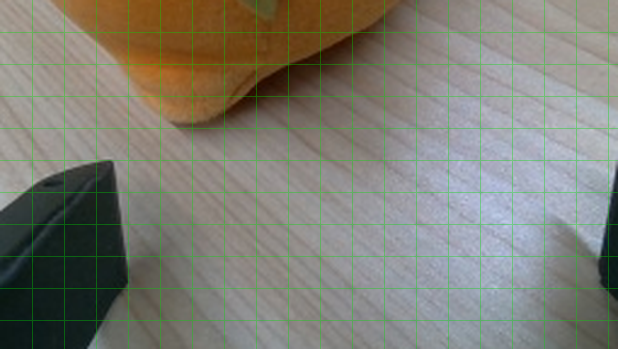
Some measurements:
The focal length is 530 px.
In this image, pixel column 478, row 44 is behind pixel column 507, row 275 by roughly 2.2 centimetres.
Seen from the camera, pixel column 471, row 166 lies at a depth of 11.1 centimetres.
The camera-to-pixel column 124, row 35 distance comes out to 8.3 centimetres.
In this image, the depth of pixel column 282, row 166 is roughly 11.1 centimetres.
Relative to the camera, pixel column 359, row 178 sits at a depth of 11.0 centimetres.
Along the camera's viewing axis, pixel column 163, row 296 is 10.0 centimetres out.
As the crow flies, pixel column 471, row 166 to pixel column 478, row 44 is 3.2 centimetres.
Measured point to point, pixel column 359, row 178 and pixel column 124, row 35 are 5.3 centimetres apart.
